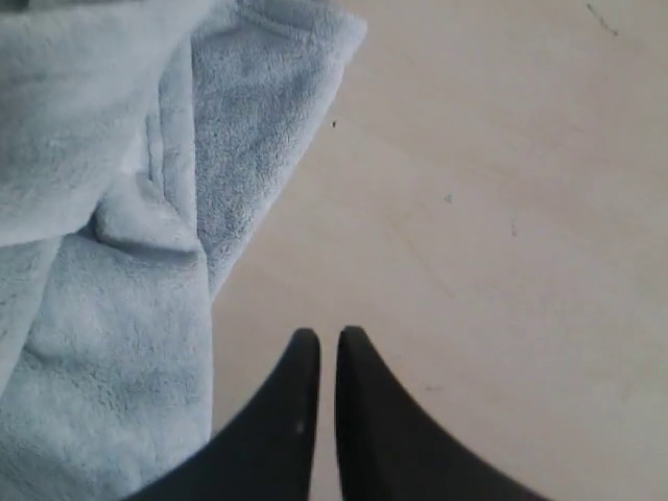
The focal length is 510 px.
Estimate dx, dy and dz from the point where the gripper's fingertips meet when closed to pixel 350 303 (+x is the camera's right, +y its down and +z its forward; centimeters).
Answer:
(1.0, 1.1, 17.1)

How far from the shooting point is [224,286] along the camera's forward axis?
0.300 meters

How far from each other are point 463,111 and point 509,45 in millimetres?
40

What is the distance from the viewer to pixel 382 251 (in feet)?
0.938

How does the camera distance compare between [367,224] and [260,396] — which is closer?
[260,396]

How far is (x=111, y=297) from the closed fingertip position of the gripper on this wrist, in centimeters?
17.3

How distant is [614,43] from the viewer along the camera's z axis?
0.263 meters

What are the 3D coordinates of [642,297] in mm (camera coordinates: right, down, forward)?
(161, 37, 270)

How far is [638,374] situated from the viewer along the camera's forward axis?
0.897ft

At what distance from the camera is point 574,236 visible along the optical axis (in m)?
0.272

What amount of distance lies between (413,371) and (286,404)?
0.718 ft

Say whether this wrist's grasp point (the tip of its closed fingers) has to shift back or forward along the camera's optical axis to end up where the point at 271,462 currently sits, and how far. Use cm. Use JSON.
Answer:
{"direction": "back", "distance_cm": 5.4}

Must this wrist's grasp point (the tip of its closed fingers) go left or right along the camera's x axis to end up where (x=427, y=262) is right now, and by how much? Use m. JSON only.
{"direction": "right", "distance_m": 0.053}

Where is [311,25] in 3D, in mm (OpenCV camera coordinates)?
(-12, -109, 280)

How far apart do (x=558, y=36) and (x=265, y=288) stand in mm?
206

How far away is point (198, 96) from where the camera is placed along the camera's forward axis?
290 mm

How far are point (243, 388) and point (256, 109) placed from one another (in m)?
0.162

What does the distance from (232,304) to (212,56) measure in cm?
14.0

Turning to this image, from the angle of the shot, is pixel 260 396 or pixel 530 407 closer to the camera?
pixel 260 396

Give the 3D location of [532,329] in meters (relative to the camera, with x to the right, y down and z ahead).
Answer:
(0.108, 0.055, 0.278)

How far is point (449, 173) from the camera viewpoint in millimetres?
278

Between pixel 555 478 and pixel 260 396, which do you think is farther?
pixel 555 478

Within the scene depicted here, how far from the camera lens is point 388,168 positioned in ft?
0.924

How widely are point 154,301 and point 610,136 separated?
0.247 m

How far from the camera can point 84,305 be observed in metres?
0.251
